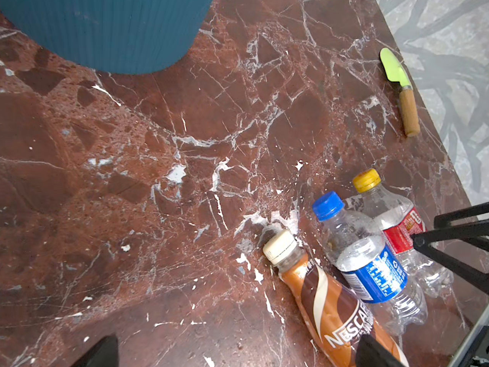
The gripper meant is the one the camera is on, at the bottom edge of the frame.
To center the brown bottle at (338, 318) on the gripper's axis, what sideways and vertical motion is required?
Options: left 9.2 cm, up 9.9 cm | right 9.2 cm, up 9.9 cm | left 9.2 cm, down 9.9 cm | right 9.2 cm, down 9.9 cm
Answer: right 9.2 cm, down 9.9 cm
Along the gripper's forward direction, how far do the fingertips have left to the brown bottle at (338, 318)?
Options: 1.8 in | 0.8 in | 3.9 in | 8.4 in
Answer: 3.9 in
